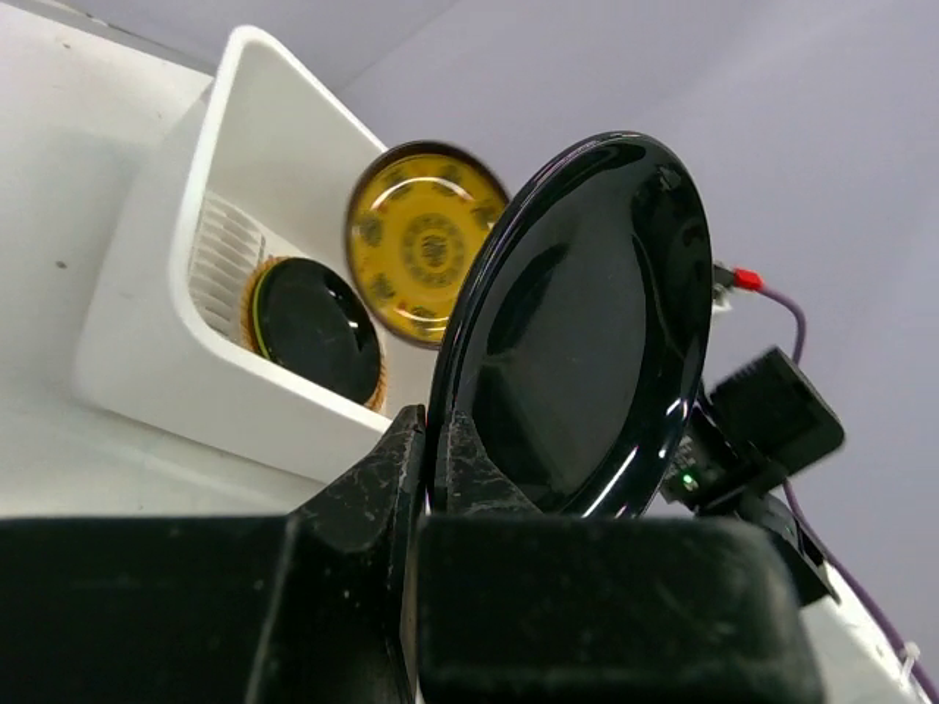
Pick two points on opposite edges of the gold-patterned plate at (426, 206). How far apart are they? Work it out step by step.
Actual size ≈ 13.3 cm
Opposite edges: (374, 312), (454, 147)
Size in pixels = √((454 - 374)² + (312 - 147)²) = 183 px
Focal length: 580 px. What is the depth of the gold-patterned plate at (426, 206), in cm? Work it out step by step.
Distance from the camera = focal length · actual size / size in pixels = 580 · 13.3 / 183 = 42.2 cm
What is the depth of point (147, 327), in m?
0.303
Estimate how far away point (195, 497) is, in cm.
42.6
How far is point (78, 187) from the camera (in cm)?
43.0
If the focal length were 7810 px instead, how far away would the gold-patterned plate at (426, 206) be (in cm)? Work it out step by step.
Distance from the camera = focal length · actual size / size in pixels = 7810 · 13.3 / 183 = 567.6 cm
